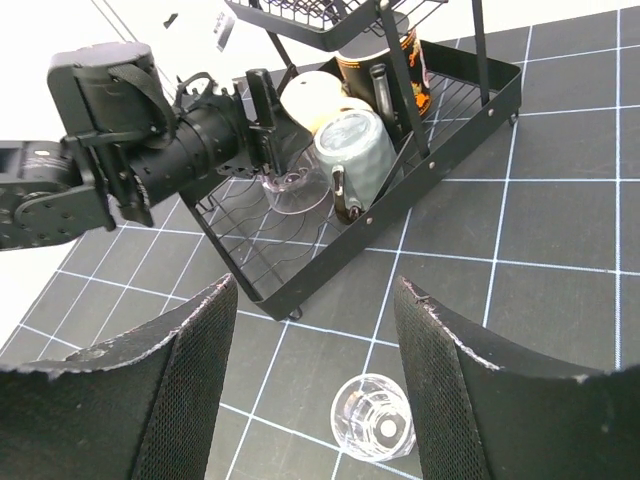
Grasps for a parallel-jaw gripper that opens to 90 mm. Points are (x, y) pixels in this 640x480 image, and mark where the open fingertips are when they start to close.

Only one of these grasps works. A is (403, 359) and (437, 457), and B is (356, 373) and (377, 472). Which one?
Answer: B

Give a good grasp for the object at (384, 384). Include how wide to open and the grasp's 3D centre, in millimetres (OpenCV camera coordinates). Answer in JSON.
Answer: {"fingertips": [[347, 463], [392, 373]], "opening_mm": 90, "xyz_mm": [46, 165, 363]}

